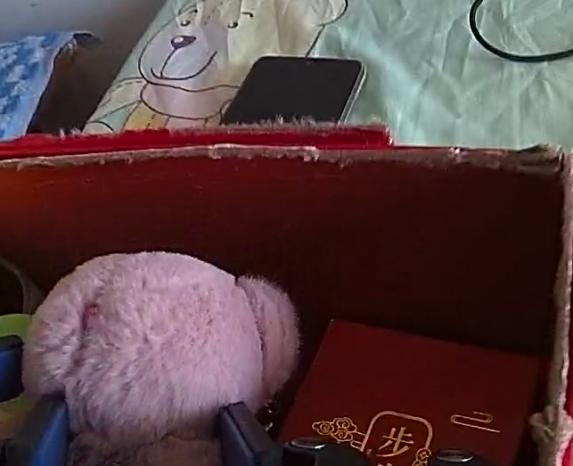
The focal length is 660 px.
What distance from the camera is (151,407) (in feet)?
0.42

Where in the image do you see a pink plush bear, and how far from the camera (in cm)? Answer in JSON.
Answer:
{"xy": [159, 350], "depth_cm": 13.1}

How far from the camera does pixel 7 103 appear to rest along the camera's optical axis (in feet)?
1.72

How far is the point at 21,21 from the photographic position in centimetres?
68.3

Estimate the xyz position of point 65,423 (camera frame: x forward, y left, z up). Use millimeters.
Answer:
(122, 42, -38)

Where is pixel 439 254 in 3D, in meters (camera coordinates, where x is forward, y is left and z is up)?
(0.195, -0.046, -0.006)

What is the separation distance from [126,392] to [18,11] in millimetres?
665

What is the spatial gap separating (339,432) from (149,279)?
0.349 ft

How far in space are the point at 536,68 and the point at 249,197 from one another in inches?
9.61

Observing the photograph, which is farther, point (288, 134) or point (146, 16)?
point (146, 16)

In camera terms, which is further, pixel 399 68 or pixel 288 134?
pixel 399 68

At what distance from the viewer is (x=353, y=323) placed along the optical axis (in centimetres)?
24.0

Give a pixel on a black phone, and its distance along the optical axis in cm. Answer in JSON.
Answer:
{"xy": [293, 89], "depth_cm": 38.9}

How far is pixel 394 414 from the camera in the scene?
21.4 cm

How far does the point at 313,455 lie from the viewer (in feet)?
0.32

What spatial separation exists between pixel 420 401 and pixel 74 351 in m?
0.13

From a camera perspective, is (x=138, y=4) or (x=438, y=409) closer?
(x=438, y=409)

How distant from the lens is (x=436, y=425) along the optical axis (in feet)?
0.68

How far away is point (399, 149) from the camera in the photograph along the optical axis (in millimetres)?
174

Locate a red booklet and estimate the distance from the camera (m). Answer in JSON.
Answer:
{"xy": [409, 412], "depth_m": 0.213}
